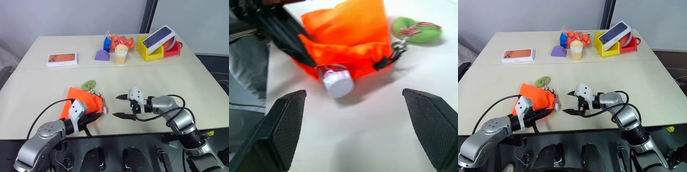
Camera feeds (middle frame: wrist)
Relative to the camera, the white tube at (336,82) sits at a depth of 0.15 metres.
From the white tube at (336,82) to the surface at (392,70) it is 0.10 metres.
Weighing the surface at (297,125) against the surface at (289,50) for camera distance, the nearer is the surface at (297,125).
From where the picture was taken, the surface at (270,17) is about 0.14 metres away.
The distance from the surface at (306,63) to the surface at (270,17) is 0.06 metres.
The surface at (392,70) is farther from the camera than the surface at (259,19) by 0.06 metres.
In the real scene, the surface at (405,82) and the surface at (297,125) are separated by 0.16 metres, point to point.
